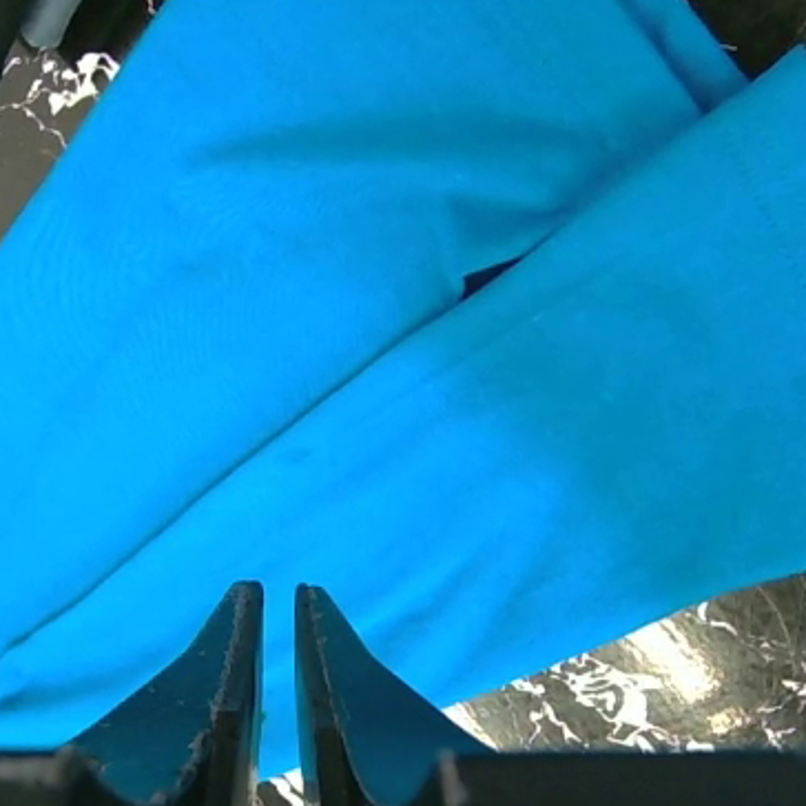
In a horizontally flipped print of this photo, which half, right or left, should you tell a friend to check for the blue material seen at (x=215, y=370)?
(A) left
(B) right
(B) right

Suppose the blue material and a cup placed at the exact middle of the image trade positions. Which way does the blue material travel, left or right?
(A) left
(B) right
(B) right

